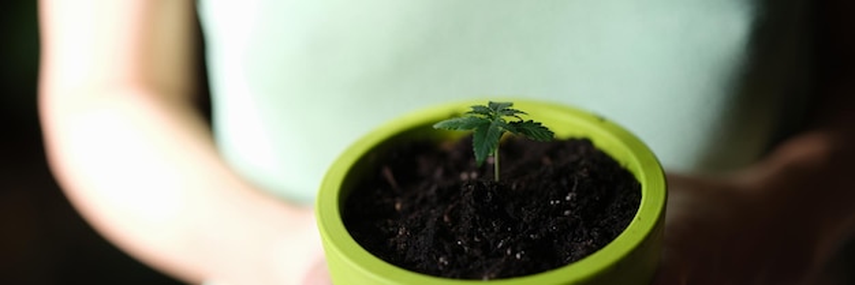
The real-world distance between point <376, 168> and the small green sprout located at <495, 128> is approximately 8.8 cm.
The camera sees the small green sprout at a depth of 58.5 cm.
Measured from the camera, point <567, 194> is 61.8 cm away.
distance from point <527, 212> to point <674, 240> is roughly 10.0 cm
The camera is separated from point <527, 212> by 60.1 cm.
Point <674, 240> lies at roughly 67.0 cm from the camera.
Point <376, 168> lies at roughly 65.6 cm from the camera.
